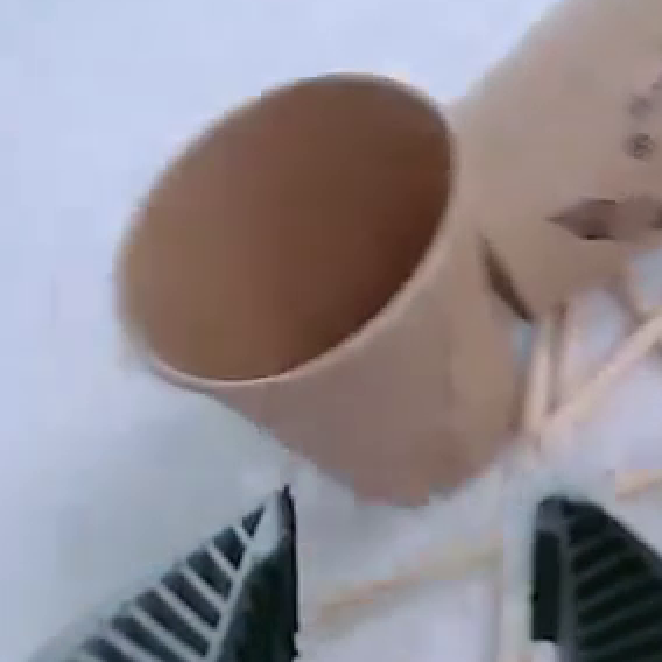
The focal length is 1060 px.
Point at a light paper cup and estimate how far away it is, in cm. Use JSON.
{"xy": [311, 285], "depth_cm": 22.2}
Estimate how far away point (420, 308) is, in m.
0.16
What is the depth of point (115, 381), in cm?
27.4
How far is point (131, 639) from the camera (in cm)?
10.6
